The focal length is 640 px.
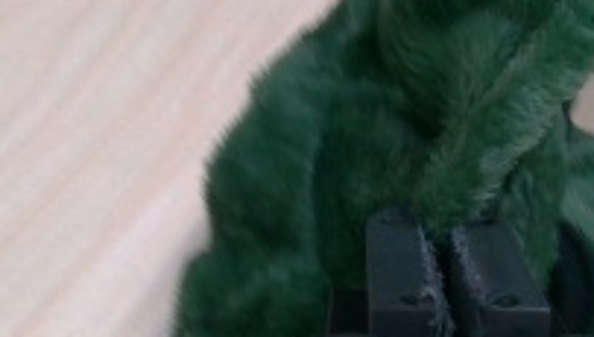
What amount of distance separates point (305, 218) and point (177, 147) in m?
0.129

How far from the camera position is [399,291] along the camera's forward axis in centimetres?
8.0

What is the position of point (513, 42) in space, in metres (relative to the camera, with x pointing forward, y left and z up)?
(0.091, -0.032, 0.018)

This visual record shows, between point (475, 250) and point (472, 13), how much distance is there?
3.7 centimetres

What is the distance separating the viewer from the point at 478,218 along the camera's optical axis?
3.71 inches

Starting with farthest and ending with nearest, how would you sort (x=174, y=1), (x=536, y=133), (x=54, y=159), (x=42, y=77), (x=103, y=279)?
(x=174, y=1)
(x=42, y=77)
(x=54, y=159)
(x=103, y=279)
(x=536, y=133)

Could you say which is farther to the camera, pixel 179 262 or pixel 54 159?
pixel 54 159

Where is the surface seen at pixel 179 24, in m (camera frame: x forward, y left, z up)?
(0.297, 0.051, 0.063)

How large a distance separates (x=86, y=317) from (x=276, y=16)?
160 mm

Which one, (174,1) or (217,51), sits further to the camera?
(174,1)

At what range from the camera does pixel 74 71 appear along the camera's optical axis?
0.920ft

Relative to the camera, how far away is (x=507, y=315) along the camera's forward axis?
0.073 meters

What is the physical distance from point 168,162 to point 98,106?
44mm

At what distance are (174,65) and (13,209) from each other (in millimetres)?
87

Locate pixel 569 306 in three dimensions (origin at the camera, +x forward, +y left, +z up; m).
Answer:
(0.128, -0.058, -0.029)

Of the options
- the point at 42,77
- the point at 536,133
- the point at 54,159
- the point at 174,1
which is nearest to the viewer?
the point at 536,133

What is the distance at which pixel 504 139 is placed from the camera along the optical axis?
88 millimetres

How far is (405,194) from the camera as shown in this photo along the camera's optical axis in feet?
0.356

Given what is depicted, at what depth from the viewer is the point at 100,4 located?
1.024 ft

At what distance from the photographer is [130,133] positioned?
25.4 cm

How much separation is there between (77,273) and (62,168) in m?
0.049

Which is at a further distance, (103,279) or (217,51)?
(217,51)

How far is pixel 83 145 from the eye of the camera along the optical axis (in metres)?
0.251
